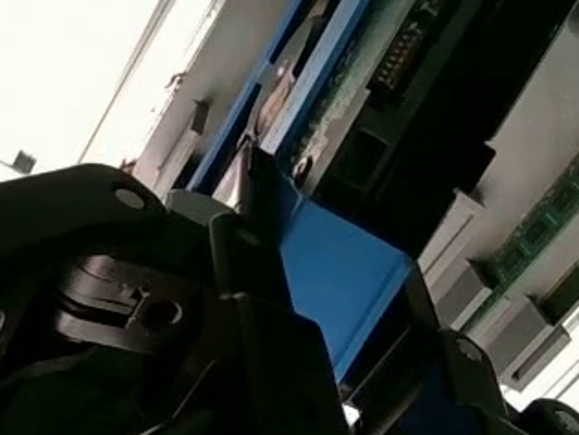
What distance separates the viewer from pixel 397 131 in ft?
0.43

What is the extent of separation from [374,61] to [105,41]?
183 mm

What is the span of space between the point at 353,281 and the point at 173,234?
0.04m

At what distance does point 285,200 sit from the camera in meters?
0.14

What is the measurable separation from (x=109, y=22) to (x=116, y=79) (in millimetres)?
22

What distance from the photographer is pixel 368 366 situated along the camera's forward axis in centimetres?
13.8

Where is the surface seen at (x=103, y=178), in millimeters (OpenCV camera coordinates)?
(-28, -6, 110)

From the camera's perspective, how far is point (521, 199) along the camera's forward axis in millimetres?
320

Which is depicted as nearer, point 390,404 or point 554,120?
point 390,404

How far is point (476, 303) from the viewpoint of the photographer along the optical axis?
315 millimetres

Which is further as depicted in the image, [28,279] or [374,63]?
[374,63]

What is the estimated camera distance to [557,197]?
1.023 ft

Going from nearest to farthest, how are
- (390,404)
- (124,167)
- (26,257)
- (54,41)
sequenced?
(26,257)
(390,404)
(54,41)
(124,167)

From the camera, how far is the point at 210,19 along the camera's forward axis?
0.29 metres

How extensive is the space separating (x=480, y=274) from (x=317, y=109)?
0.612 ft

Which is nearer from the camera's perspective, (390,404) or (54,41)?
(390,404)

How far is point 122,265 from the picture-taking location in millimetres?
103

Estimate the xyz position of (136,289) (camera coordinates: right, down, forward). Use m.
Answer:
(-0.023, 0.011, 0.106)

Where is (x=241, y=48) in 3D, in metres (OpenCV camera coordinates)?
(-0.019, -0.066, 0.291)

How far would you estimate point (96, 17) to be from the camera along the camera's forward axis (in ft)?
0.95

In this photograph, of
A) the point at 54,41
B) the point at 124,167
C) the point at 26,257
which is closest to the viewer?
the point at 26,257

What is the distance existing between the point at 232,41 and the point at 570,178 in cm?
15.0

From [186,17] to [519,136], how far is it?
0.472ft
